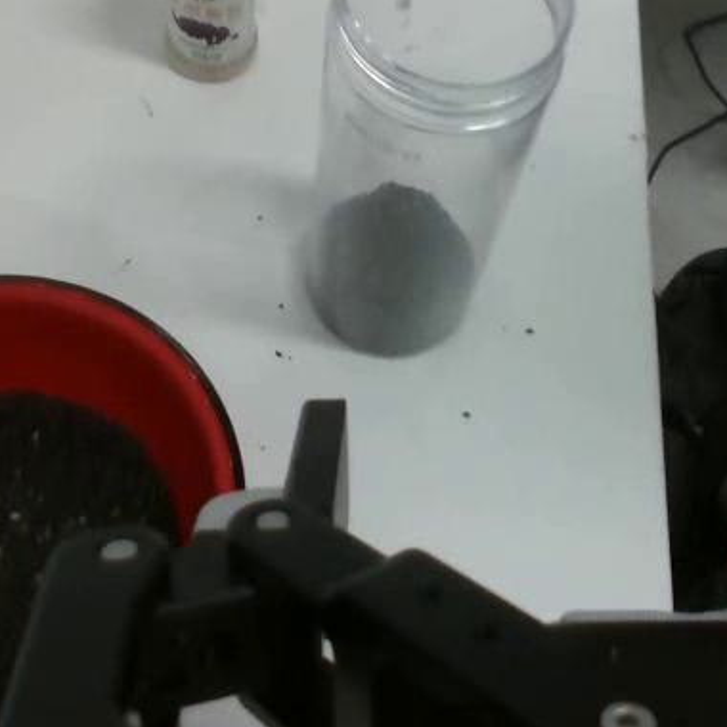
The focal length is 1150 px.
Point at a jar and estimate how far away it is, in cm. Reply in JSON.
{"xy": [440, 131], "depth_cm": 30.4}
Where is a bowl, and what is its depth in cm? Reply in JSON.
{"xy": [33, 330], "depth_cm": 38.3}
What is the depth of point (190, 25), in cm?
45.5
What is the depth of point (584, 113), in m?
0.50
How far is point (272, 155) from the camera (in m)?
0.47
